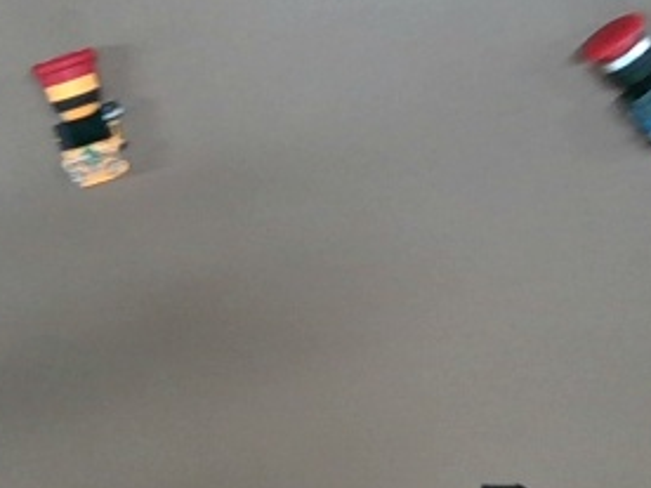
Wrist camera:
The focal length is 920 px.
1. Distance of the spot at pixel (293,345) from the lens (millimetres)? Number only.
576
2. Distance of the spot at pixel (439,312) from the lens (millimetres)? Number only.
572
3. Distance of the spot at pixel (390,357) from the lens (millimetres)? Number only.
578
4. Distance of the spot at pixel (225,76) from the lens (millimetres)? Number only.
537
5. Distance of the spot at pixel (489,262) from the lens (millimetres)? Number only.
566
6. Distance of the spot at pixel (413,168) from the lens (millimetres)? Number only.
552
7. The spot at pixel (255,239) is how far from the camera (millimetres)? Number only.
560
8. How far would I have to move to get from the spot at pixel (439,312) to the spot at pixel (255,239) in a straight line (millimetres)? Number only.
122
